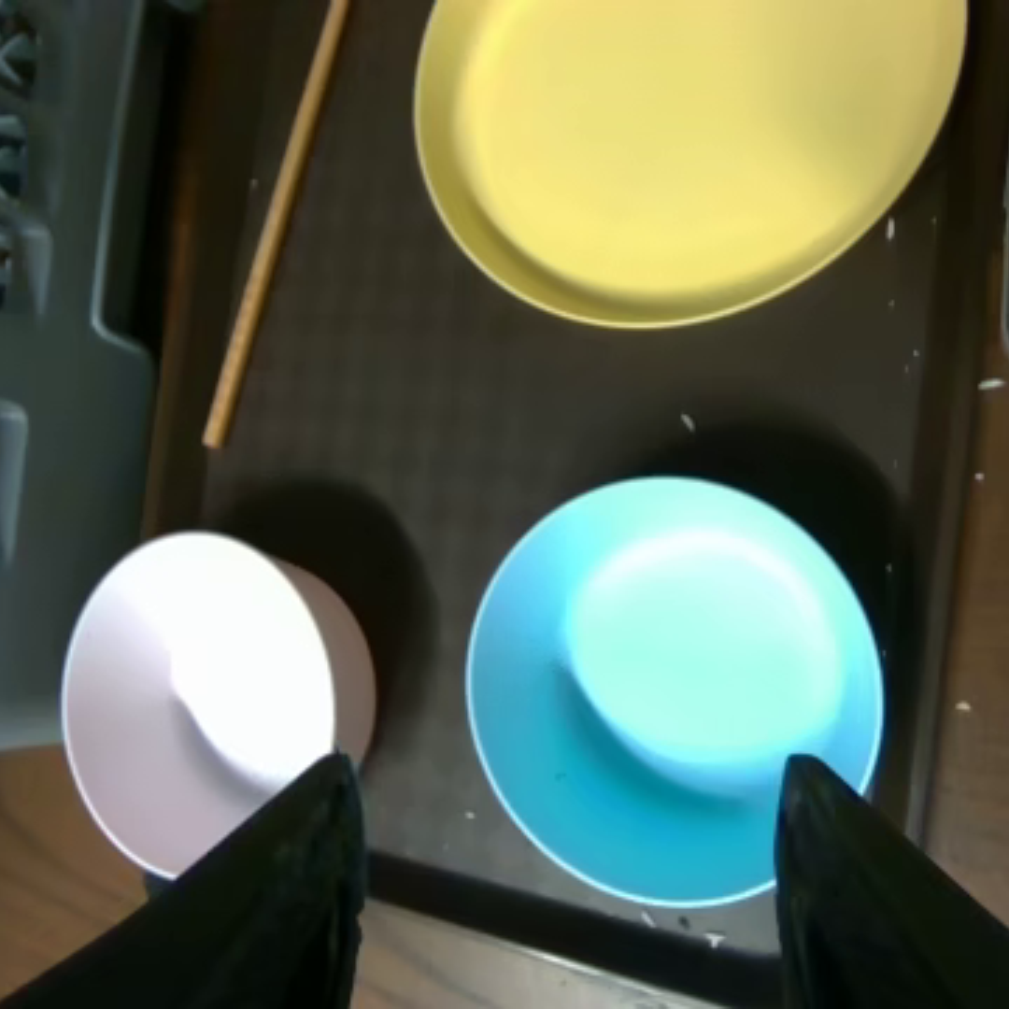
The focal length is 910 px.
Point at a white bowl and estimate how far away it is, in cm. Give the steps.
Pixel: (220, 660)
Endpoints: (71, 765), (338, 599)
Apparent span = √((338 - 71)² + (765 - 599)²) = 314 px
Real span ≈ 11.6 cm
Depth = focal length · real span / apparent span = 910 · 11.6 / 314 = 33.6 cm
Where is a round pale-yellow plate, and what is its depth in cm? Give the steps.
Pixel: (674, 144)
Endpoints: (424, 163), (917, 163)
Apparent span = 917 - 424 = 493 px
Real span ≈ 16.9 cm
Depth = focal length · real span / apparent span = 910 · 16.9 / 493 = 31.2 cm
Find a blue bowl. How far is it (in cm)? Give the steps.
Pixel: (674, 648)
Endpoints: (530, 835), (809, 539)
Apparent span = √((809 - 530)² + (835 - 539)²) = 407 px
Real span ≈ 12.4 cm
Depth = focal length · real span / apparent span = 910 · 12.4 / 407 = 27.7 cm
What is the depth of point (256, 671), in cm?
35.7
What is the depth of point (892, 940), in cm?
6.7
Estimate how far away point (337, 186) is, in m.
0.365
